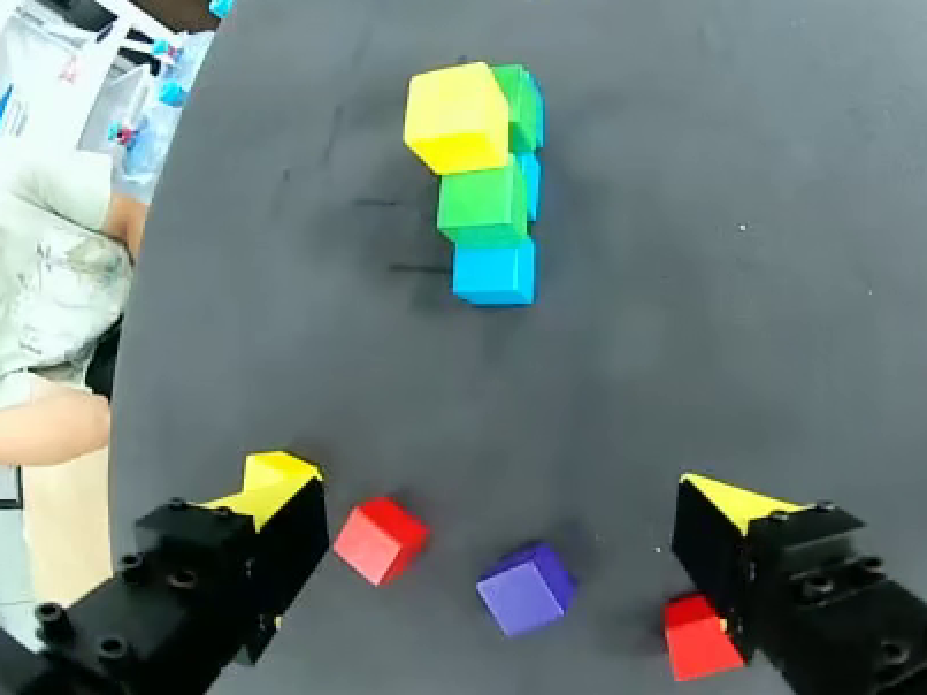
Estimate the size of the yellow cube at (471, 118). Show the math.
Actual size ≈ 3.7 cm
Edges: (405, 118), (507, 118)
Size in the image = 507 - 405 = 102 px
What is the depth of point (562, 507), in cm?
20.8
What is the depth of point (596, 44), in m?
0.245
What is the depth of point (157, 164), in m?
0.998
